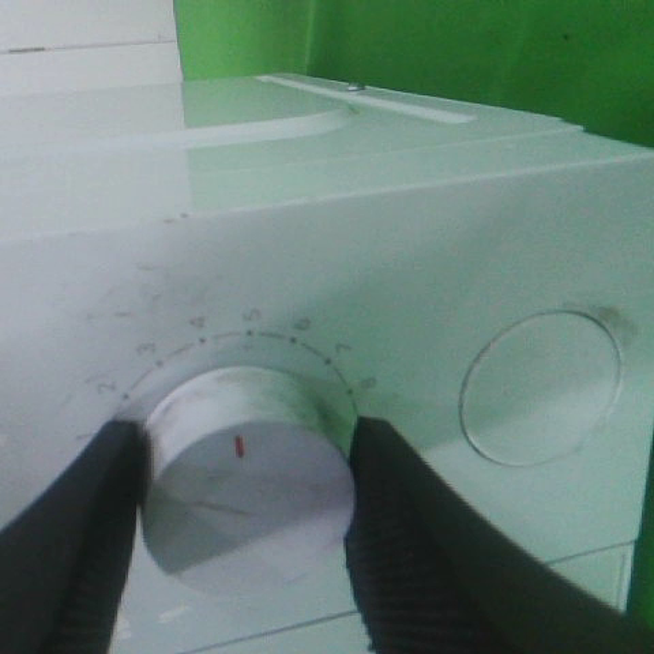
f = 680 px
Vertical direction from the gripper's centerline to the round button located at [541, 387] in wrist view = up
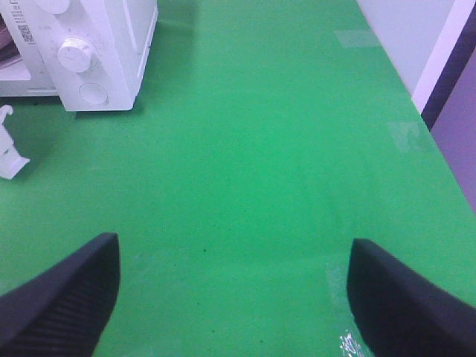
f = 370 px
Vertical direction from the gripper's centerline to the white microwave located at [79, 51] in wrist view = up
